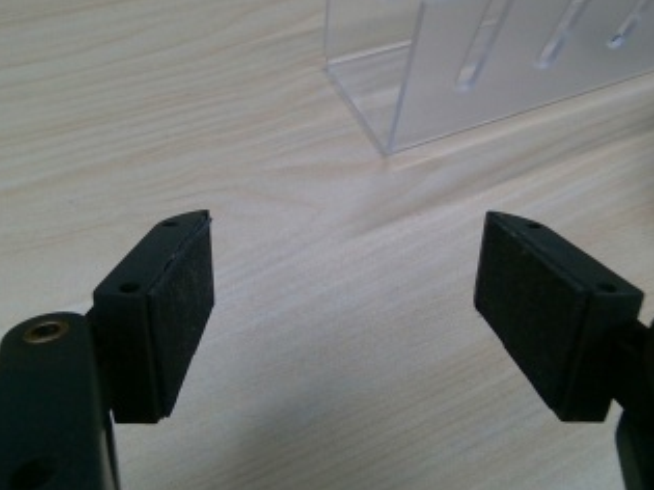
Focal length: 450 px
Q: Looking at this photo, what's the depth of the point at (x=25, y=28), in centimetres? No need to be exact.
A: 23 cm
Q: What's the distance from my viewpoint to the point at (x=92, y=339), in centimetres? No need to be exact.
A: 7 cm
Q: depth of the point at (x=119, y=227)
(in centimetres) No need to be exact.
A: 17 cm
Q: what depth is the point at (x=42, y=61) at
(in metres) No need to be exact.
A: 0.21 m
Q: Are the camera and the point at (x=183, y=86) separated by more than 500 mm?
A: no
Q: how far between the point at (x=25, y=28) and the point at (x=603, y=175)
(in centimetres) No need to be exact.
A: 29 cm
